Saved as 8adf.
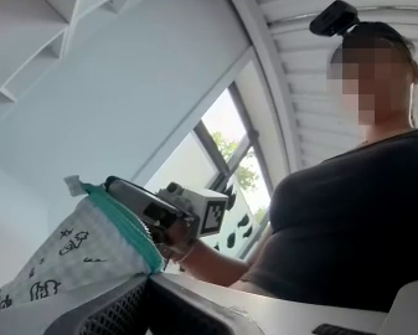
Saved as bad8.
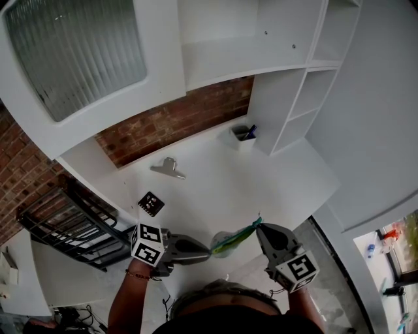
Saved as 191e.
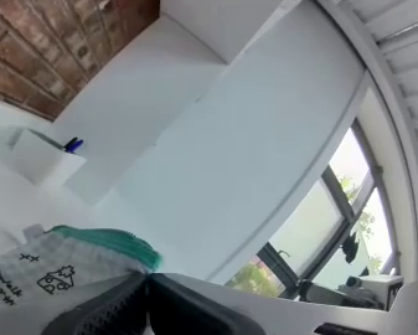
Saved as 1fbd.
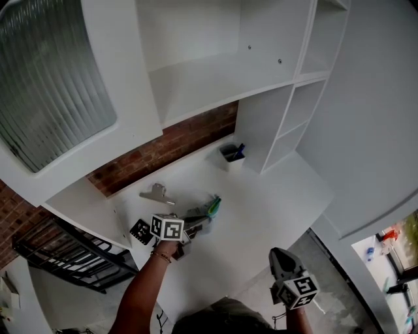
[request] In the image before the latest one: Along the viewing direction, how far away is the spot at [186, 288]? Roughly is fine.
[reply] Roughly 8cm.
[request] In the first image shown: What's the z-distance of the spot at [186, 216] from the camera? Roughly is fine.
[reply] Roughly 26cm.
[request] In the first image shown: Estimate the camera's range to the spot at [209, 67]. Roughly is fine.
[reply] Roughly 137cm.
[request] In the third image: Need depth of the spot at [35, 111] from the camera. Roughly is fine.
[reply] Roughly 36cm.
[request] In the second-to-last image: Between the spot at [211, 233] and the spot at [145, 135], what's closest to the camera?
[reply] The spot at [145, 135].
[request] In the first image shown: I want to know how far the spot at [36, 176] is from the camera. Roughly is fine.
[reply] Roughly 62cm.
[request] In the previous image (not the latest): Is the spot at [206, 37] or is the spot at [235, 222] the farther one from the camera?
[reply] The spot at [235, 222].
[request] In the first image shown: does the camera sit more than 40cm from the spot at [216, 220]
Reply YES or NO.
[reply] NO.
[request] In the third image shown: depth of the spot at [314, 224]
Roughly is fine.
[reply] Roughly 170cm.
